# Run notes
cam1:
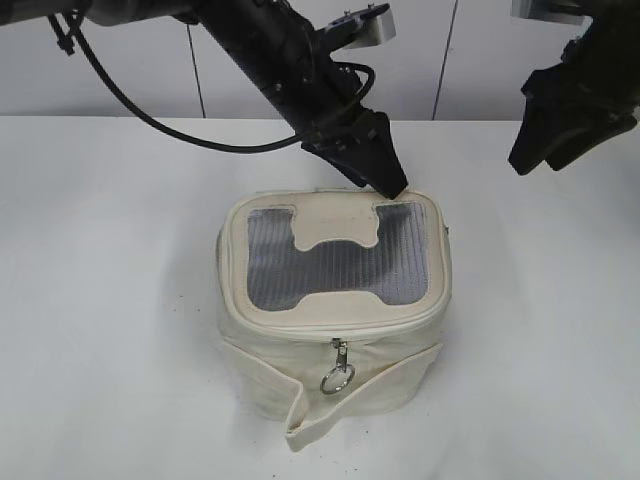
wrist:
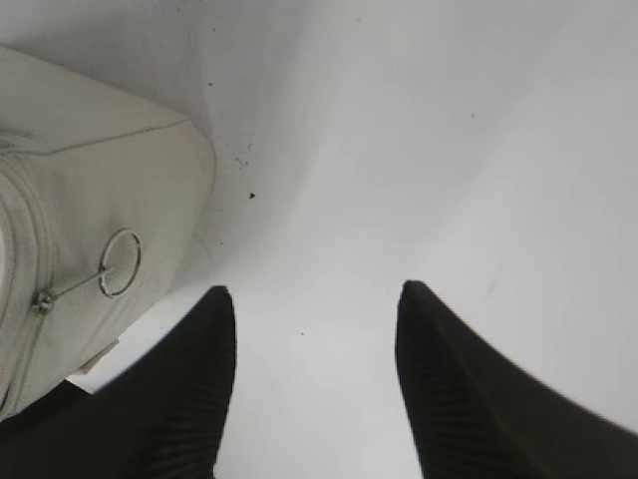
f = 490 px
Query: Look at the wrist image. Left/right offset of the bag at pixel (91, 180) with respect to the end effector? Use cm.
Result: 8.8 cm to the left.
